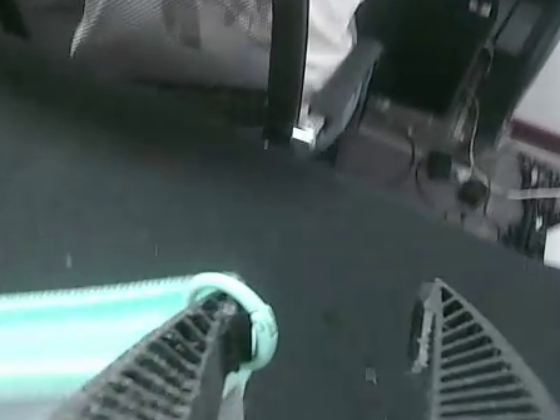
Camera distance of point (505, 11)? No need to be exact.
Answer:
1086 mm
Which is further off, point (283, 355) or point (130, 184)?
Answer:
Point (130, 184)
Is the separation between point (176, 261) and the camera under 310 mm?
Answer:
Nope
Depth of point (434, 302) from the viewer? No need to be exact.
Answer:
130 mm
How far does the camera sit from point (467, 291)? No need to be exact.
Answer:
429 mm
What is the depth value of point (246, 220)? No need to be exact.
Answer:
448 mm
